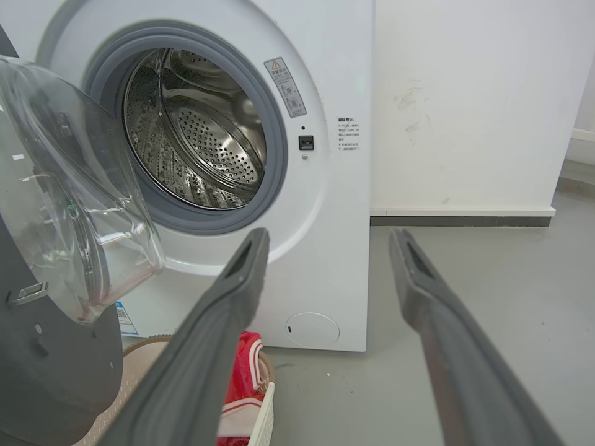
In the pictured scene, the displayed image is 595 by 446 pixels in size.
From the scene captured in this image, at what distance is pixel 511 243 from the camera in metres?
0.96

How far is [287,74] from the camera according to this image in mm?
419

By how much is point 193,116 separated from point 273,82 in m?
0.48

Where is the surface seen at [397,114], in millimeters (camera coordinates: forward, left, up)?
(925, -307, 338)

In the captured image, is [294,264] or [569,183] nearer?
[294,264]

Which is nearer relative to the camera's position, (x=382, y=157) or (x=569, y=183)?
(x=382, y=157)

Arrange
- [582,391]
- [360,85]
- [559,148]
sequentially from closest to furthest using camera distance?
[360,85] < [582,391] < [559,148]

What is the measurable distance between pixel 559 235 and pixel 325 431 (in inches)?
39.23

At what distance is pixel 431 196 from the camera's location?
40.93 inches

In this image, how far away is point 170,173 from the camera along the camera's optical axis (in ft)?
2.63

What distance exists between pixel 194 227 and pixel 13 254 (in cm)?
37.7

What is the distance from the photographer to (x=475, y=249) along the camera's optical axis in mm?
959

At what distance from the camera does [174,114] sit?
0.85m

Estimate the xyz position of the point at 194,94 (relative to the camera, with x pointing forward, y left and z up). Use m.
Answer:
(0.824, 0.271, 0.339)

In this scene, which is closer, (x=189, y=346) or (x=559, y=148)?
(x=189, y=346)

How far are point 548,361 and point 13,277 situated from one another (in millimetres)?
856

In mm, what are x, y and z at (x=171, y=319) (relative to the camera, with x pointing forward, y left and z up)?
(696, 276, -212)

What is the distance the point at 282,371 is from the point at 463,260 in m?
0.64

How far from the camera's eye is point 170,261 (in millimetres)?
610

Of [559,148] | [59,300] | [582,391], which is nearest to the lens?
[59,300]

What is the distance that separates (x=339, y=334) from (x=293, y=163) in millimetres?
369

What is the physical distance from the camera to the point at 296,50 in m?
0.39

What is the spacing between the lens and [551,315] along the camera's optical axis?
2.300 feet
